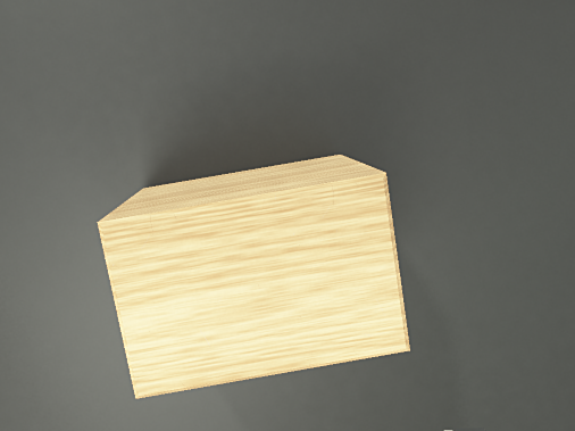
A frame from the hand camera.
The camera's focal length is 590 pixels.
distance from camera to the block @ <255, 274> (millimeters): 170
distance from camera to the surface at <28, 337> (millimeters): 252
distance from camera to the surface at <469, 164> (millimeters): 254
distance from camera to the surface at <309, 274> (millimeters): 171
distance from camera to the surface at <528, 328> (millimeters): 268
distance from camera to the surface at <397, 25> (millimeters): 242
